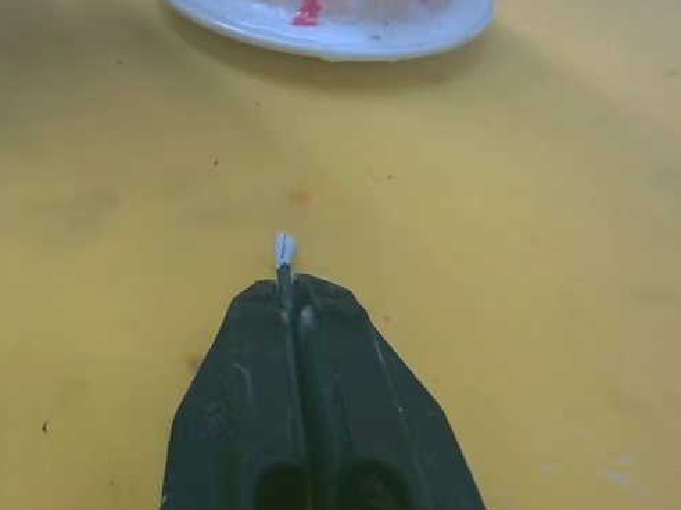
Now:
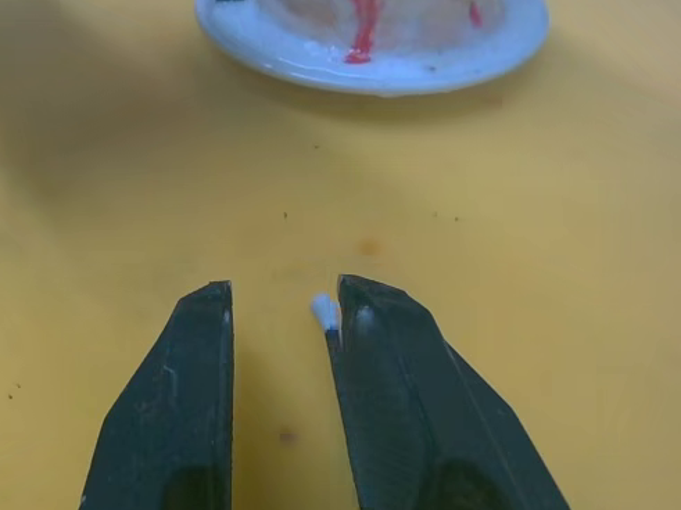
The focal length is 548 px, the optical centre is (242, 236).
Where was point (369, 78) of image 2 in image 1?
[314, 40]
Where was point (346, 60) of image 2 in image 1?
[292, 22]
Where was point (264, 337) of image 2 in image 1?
[178, 271]
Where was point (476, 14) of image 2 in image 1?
out of view
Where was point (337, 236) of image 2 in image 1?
[267, 186]
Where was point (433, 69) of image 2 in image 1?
[378, 38]
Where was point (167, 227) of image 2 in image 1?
[93, 164]
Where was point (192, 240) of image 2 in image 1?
[117, 178]
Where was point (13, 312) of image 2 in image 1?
out of view
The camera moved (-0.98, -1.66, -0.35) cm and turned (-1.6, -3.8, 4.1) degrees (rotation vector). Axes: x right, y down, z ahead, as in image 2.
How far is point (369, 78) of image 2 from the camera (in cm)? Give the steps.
Same point in image 1: (314, 40)
Lens distortion: small
Without the rotation = (314, 40) rotated by (1.6, 3.8, -4.1) degrees = (337, 14)
Parallax in y = 14 - 78 = -64 px
Pixels from centre = 14 - 236 = -222 px
Depth = (focal length · move down - pixels from centre · move ahead) / parallax = (548 · (-1.66) - (-222) · (-0.35)) / (-64) = (-909.68 - 77.7) / (-64) = -987.38 / (-64) = 15.4 cm
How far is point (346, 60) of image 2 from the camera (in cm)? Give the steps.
Same point in image 1: (292, 22)
Lens distortion: small
Without the rotation = (292, 22) rotated by (1.6, 3.8, -4.1) degrees = (313, -2)
Parallax in y = -2 - 60 = -62 px
Pixels from centre = -2 - 236 = -238 px
Depth = (focal length · move down - pixels from centre · move ahead) / parallax = (548 · (-1.66) - (-238) · (-0.35)) / (-62) = (-909.68 - 83.3) / (-62) = -992.98 / (-62) = 16.0 cm
